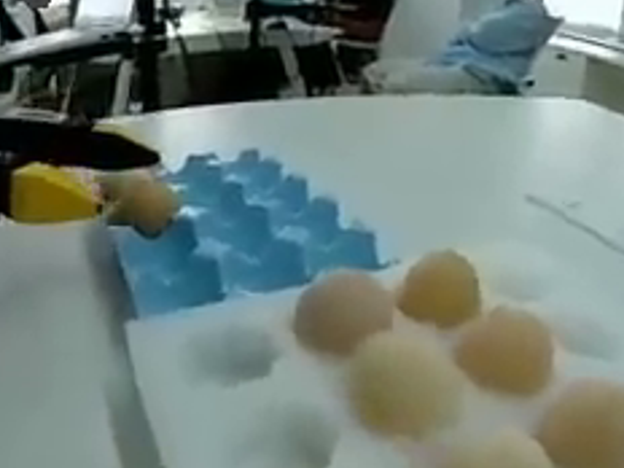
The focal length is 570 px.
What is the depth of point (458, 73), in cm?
204.5
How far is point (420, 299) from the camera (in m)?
0.258
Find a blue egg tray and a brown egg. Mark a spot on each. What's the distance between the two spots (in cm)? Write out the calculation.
Blue egg tray: pixel (251, 235), depth ≈ 33.6 cm
Brown egg: pixel (345, 305), depth ≈ 23.6 cm
Difference across the image ≈ 7.4 cm
Depth difference = 33.6 - 23.6 = 10.0 cm
Distance = √(difference across the image² + depth difference²) = √(7.4² + 10.0²) = 12.4 cm
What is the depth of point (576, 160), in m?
0.657
